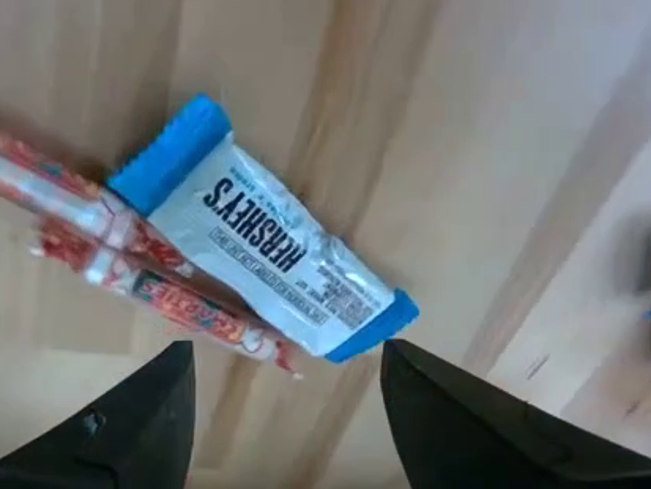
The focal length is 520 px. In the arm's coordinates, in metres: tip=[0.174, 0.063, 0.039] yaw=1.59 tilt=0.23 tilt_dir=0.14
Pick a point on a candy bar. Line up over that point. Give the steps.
Candy bar: pixel (257, 251)
Spot straight below the gripper: (289, 272)
Gap right in the image ≈ -0.009 m
Gap up in the image ≈ 0.007 m
Image right, in the arm's axes = (cos(yaw), sin(yaw)) = (cos(1.59), sin(1.59)) = (-0.019, 1.000)
Image up, in the arm's axes = (-sin(yaw), cos(yaw)) = (-1.000, -0.019)
Move = gap right × image right + gap up × image up = -0.009 × (-0.019, 1.000) + 0.007 × (-1.000, -0.019) = (-0.007, -0.009) m
Goal = tip + move = (0.174, 0.063) + (-0.007, -0.009) = (0.167, 0.054) m
Length of the move = √((-0.007)² + (-0.009)²) = 0.011 m
Lined up before the move (within 0.02 m)? 0.011 < 0.02, so yes
